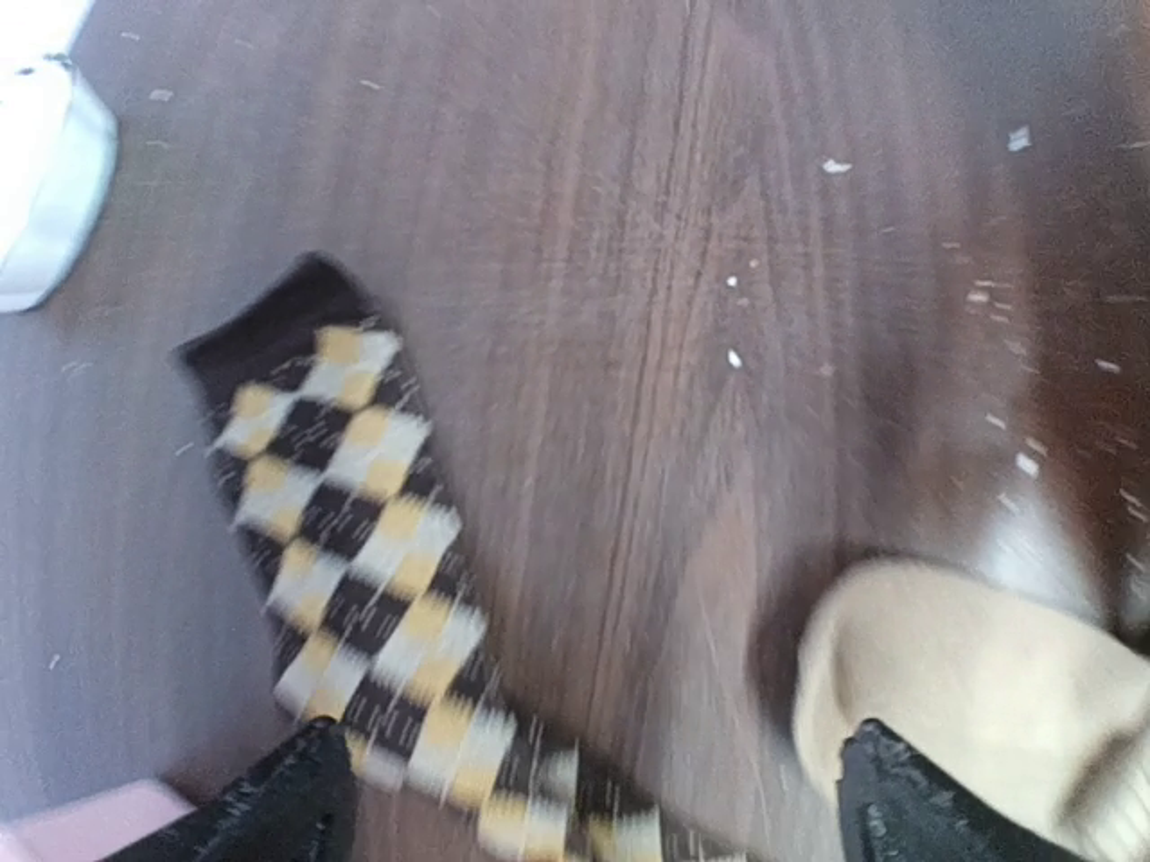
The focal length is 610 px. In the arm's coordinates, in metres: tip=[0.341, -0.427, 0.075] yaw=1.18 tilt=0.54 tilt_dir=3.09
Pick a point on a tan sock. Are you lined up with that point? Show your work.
Tan sock: pixel (1016, 695)
Going straight down, the gripper lands at: (644, 665)
Error right in the picture ≈ 0.111 m
Error up in the picture ≈ -0.014 m
Picture right, in the arm's axes = (cos(yaw), sin(yaw)) = (cos(1.18), sin(1.18)) = (0.381, 0.925)
Picture up, in the arm's axes = (-sin(yaw), cos(yaw)) = (-0.925, 0.381)
Move = error right × picture right + error up × picture up = 0.111 × (0.381, 0.925) + (-0.014) × (-0.925, 0.381) = (0.055, 0.097) m
Target = tip + move = (0.341, -0.427) + (0.055, 0.097) = (0.396, -0.330) m
Length of the move = √(0.055² + 0.097²) = 0.112 m
Lined up (within 0.02 m)? 0.112 ≥ 0.02, so no
